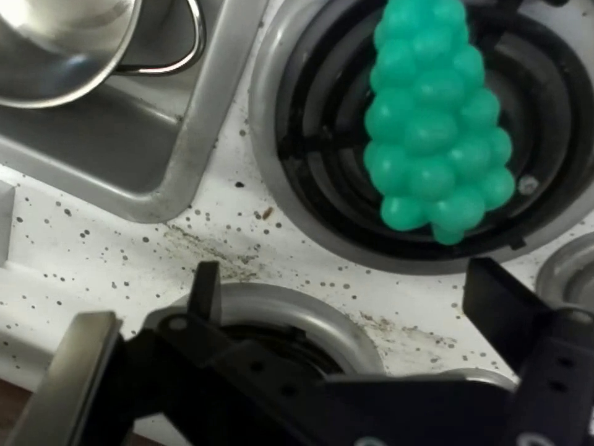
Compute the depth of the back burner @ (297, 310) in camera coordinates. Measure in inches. 8.5
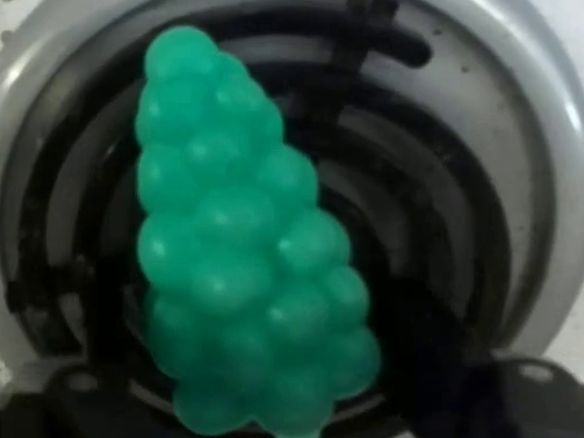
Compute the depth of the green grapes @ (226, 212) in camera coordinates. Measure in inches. 5.6
